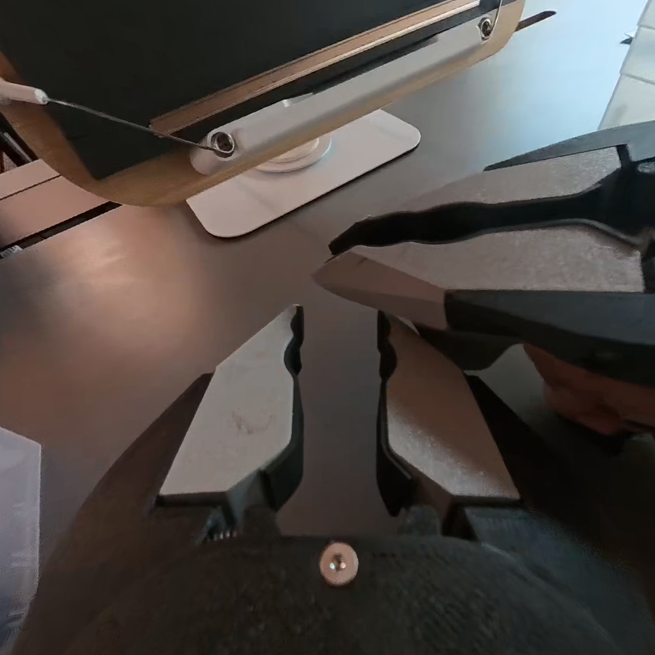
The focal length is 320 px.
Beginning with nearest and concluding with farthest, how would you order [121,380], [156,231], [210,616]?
[210,616]
[121,380]
[156,231]

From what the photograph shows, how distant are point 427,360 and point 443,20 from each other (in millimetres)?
229

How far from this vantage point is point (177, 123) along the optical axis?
0.166m

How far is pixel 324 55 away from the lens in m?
0.184

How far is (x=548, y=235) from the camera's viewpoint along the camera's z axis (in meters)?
0.085

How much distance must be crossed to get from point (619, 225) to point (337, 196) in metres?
0.223

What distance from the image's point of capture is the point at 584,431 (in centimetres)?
15.1

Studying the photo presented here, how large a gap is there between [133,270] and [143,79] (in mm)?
152

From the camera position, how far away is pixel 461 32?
20.4cm

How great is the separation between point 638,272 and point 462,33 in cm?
21.8

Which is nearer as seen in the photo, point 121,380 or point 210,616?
point 210,616

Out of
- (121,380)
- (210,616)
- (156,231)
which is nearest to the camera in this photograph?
(210,616)

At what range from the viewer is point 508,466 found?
0.065 metres

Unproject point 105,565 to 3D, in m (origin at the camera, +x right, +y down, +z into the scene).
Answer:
(-0.036, 0.040, 0.053)

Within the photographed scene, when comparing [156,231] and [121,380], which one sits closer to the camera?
[121,380]

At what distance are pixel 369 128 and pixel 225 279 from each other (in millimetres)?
225

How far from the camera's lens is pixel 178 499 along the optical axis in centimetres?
6.3

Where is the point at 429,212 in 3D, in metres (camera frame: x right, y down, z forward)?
(0.037, -0.041, 0.115)

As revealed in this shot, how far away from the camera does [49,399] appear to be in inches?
8.38

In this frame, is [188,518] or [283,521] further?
[283,521]

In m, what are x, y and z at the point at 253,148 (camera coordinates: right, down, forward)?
(-0.038, -0.093, 0.176)

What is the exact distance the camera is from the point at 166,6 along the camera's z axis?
0.155 meters
